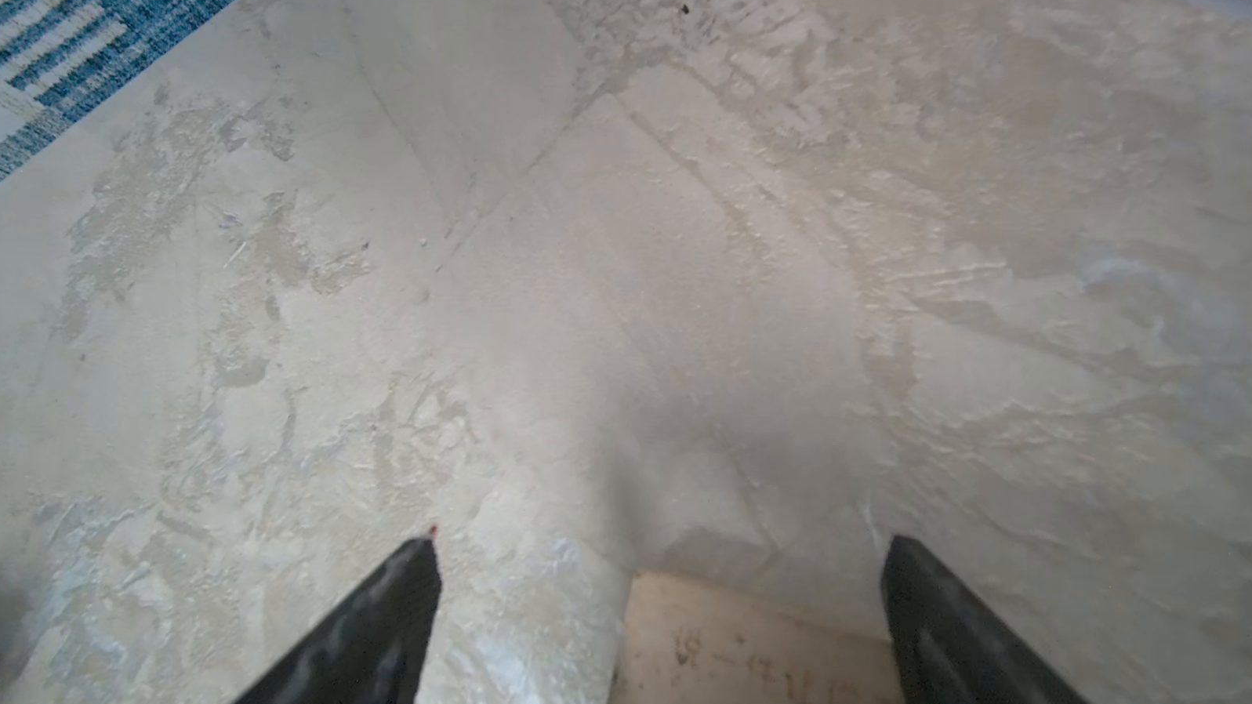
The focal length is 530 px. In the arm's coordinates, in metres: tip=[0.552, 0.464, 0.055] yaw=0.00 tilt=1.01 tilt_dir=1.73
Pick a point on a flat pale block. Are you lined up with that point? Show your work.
Flat pale block: at (756, 668)
Spot straight below the gripper: (674, 580)
Error right in the picture ≈ 0.015 m
Error up in the picture ≈ -0.014 m
Picture right, in the arm's axes = (cos(yaw), sin(yaw)) = (cos(0.00), sin(0.00)) = (1.000, 0.000)
Picture up, in the arm's axes = (-sin(yaw), cos(yaw)) = (0.000, 1.000)
Move = error right × picture right + error up × picture up = 0.015 × (1.000, 0.000) + (-0.014) × (0.000, 1.000) = (0.015, -0.014) m
Goal = tip + move = (0.552, 0.464) + (0.015, -0.014) = (0.567, 0.450) m
Distance to move = √(0.015² + (-0.014)²) = 0.021 m
Lined up (within 0.02 m)? 0.021 ≥ 0.02, so no
